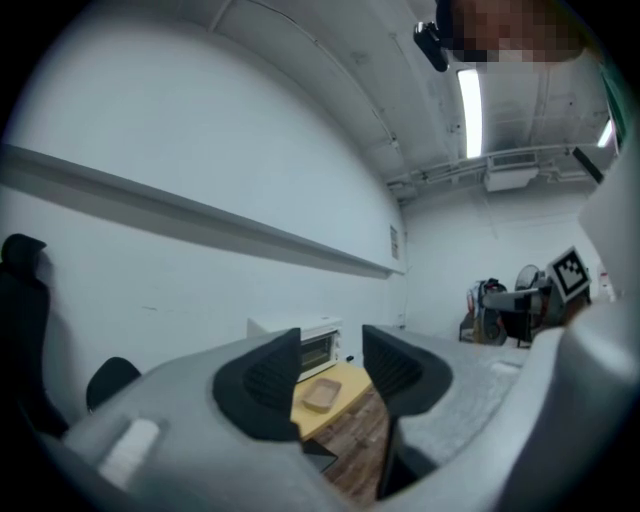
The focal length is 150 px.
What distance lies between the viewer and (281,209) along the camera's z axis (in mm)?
930

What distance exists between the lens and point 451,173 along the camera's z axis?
7.111 feet

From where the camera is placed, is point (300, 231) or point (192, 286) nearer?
point (192, 286)

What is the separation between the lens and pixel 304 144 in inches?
43.34

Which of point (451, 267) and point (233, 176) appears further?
point (451, 267)

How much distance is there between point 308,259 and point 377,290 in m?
1.400

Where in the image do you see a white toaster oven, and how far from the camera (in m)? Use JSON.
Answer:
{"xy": [318, 346], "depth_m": 0.811}

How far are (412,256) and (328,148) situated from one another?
2.786 meters

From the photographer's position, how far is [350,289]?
1735 mm

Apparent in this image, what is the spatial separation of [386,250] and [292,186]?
5.578ft

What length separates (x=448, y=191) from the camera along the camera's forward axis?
267.6 centimetres

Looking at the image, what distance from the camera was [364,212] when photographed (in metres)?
1.776

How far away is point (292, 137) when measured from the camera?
1001 millimetres

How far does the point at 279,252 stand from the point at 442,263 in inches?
123.84

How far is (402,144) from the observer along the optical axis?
1854 mm

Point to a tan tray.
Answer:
(323,395)

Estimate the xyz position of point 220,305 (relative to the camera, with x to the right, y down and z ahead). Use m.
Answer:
(-0.613, 0.301, 0.762)

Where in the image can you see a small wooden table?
(350,380)

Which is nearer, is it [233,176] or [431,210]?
[233,176]

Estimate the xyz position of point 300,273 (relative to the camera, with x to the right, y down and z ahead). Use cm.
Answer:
(-20.1, 15.8, 124.3)
